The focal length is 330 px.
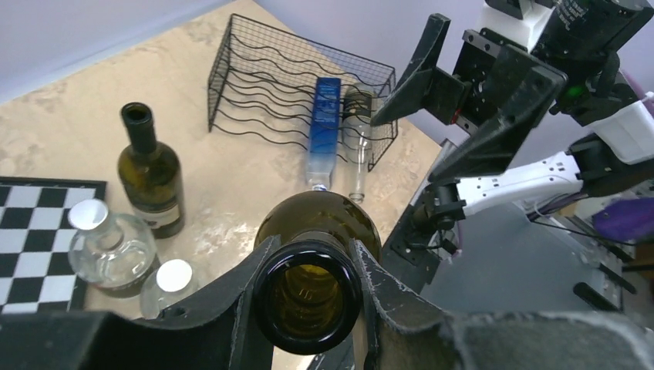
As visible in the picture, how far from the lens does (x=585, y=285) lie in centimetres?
80.1

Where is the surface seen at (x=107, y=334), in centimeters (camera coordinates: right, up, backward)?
(-2.3, -1.5, -3.4)

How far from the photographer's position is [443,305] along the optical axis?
676 millimetres

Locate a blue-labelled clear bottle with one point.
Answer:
(324, 124)

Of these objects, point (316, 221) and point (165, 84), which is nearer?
point (316, 221)

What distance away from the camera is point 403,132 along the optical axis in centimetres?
88.8

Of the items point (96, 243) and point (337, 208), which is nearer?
point (337, 208)

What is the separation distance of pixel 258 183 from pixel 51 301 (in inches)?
14.39

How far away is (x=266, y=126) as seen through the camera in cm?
74.6

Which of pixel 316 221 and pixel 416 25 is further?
pixel 416 25

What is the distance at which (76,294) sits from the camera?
18.52 inches

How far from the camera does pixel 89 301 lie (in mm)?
484

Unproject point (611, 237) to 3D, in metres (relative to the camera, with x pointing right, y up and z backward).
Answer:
(0.797, -0.142, -0.933)

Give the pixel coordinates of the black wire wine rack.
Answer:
[263, 85]

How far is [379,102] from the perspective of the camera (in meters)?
0.79

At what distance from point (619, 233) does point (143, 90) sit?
1.27 metres

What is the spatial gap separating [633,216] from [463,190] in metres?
0.64

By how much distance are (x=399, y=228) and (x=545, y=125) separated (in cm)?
41.2

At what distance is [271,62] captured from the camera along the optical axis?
843 millimetres
